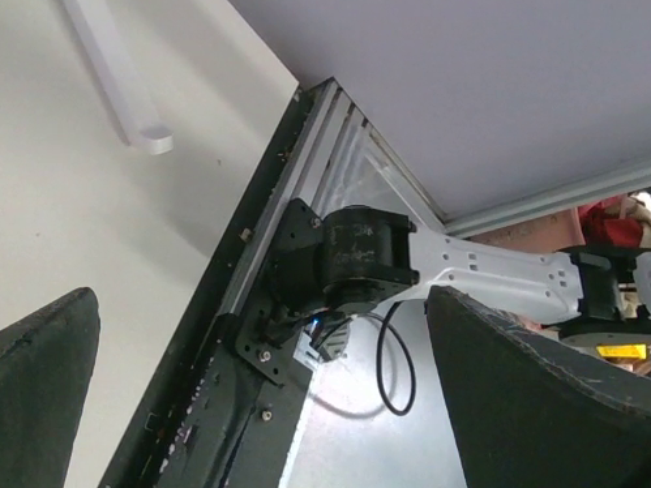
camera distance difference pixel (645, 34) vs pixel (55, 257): 0.21 meters
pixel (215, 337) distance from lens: 0.50 meters
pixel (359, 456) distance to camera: 0.61 meters
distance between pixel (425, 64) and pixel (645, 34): 0.23 meters
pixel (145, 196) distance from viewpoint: 0.48 meters
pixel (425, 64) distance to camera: 0.70 meters
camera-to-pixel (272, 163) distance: 0.63 meters
